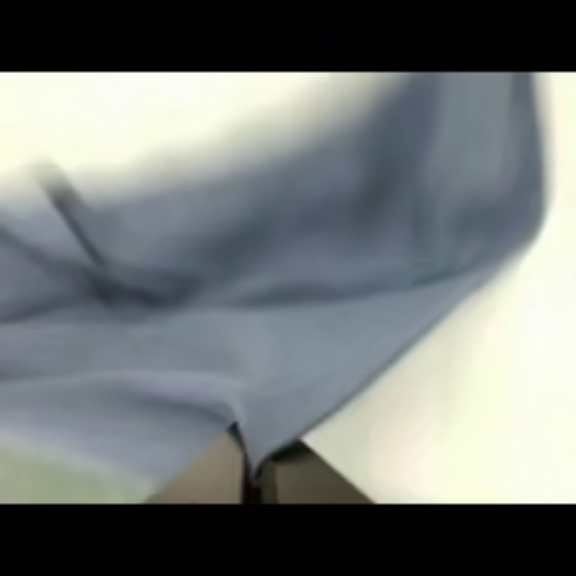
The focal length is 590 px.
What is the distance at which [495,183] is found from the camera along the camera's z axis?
0.34 metres

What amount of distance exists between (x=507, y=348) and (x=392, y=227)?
0.10 m

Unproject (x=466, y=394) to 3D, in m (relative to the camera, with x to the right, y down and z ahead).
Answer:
(0.130, 0.045, 0.355)

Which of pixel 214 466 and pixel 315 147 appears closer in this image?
pixel 214 466

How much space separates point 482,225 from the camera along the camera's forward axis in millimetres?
347

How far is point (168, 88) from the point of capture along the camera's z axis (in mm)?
446

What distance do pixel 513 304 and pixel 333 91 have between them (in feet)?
0.57

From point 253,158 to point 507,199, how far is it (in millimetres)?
165

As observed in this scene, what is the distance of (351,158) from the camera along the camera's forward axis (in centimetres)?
37.5

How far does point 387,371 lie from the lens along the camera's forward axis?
37.8 cm

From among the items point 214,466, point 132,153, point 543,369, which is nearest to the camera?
point 214,466

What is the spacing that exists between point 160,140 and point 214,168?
6.0cm

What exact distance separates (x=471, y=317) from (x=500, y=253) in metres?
0.04

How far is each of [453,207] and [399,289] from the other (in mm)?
59

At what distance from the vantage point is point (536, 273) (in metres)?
0.33

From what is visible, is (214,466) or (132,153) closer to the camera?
(214,466)

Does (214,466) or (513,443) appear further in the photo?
(513,443)

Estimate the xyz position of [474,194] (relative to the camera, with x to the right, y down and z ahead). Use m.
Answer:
(0.132, -0.074, 0.346)

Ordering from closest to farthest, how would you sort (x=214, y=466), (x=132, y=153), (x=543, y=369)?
(x=214, y=466) < (x=543, y=369) < (x=132, y=153)

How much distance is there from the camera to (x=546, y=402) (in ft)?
1.09

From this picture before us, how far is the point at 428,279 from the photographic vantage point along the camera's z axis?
365 mm

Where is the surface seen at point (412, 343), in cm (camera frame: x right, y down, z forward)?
(10.2, 1.5, 36.9)

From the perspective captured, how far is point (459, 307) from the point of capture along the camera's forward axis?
0.36 m
